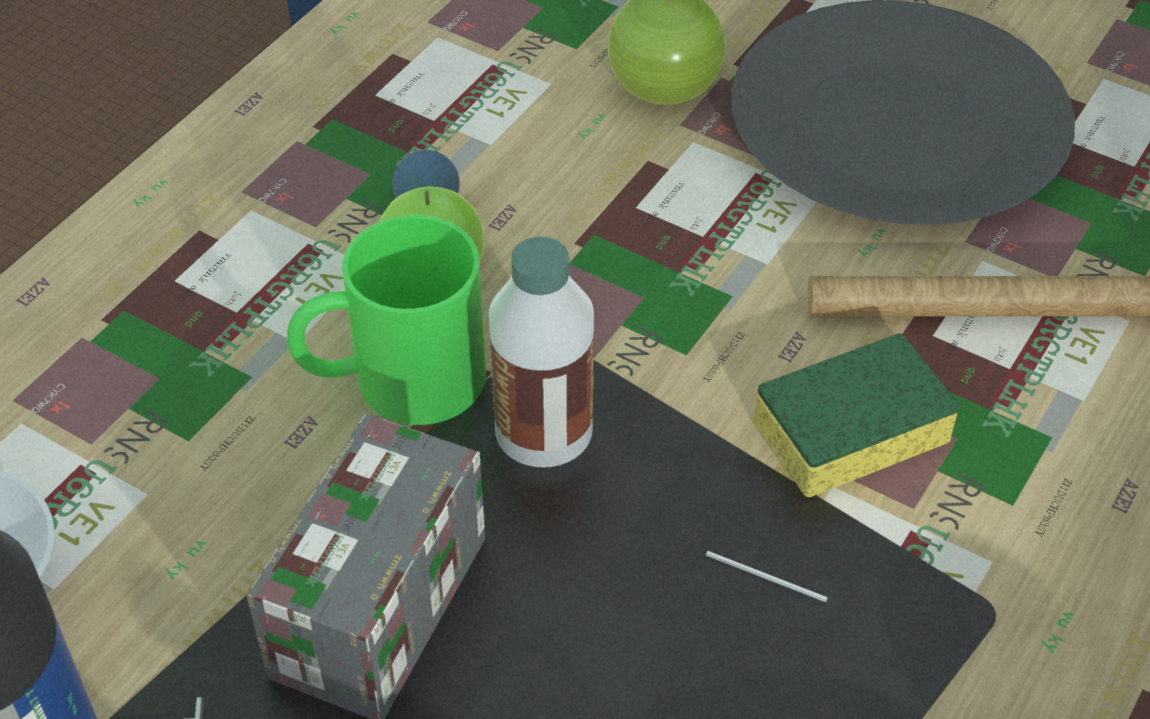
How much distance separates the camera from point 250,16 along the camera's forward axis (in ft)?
8.99

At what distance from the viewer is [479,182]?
1.15 meters

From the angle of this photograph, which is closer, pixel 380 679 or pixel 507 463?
pixel 380 679

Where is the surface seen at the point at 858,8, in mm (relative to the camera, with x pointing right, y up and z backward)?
(201, 249, -1240)

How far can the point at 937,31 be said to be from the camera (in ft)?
4.04

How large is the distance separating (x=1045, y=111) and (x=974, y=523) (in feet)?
1.12

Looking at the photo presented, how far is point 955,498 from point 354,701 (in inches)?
13.89

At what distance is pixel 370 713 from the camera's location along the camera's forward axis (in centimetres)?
88.2

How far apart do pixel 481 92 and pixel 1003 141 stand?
35.6 cm

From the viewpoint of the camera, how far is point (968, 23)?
123.0 centimetres

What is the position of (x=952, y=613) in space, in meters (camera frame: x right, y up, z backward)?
(0.201, -0.135, -0.929)

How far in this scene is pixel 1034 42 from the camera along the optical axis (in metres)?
1.25

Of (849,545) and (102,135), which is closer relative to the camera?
(849,545)

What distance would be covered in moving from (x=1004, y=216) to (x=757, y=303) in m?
0.18

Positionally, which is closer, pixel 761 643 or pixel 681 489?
pixel 761 643

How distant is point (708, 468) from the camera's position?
3.259 feet

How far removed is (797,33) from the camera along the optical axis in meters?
1.23
